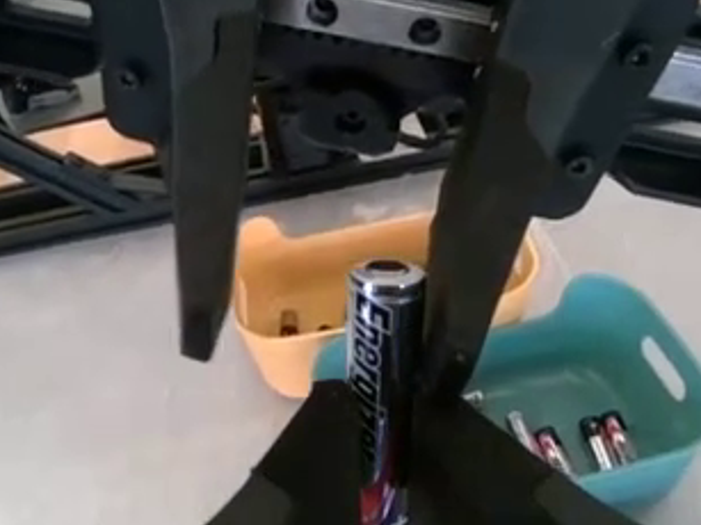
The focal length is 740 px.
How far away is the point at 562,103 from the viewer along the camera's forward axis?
12.5 cm

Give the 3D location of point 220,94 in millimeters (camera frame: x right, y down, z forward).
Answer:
(-22, -27, 122)

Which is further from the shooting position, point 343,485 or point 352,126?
point 352,126

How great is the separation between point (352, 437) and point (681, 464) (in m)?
0.246

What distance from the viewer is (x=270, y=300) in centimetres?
43.0

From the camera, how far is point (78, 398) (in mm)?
424

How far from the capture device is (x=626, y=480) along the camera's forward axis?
28.2 centimetres

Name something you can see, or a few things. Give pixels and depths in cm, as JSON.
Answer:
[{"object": "teal tray", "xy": [574, 441], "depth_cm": 35.4}]

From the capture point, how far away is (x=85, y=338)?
464 millimetres

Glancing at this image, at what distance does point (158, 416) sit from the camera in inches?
16.03

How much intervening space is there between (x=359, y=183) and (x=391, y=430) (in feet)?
1.501

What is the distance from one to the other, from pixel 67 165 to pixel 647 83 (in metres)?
0.454

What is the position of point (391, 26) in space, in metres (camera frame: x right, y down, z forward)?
(0.008, -0.045, 0.144)

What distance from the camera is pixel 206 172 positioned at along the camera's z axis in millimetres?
122

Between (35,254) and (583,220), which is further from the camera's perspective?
(35,254)

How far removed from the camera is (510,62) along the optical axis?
0.408ft

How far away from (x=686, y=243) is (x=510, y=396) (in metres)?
0.168

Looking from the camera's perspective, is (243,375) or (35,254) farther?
(35,254)
